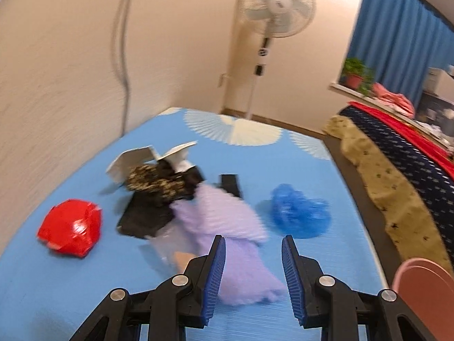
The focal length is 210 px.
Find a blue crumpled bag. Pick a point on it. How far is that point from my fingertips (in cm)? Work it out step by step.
Where the fingertips would meet: pixel (254, 243), depth ≈ 13.1 cm
Blue crumpled bag: pixel (299, 213), depth ≈ 26.6 cm
Forward = object depth − fingertip depth = 26.6 − 13.1 = 13.5 cm
Right of the fingertips ≈ 5.7 cm
Down from the fingertips ≈ -0.3 cm
Straight-line distance = √(forward² + right² + down²) = √(13.5² + 5.7² + (-0.3)²) = 14.7 cm
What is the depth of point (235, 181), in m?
0.296
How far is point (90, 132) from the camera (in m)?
0.252
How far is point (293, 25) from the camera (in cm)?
94.2
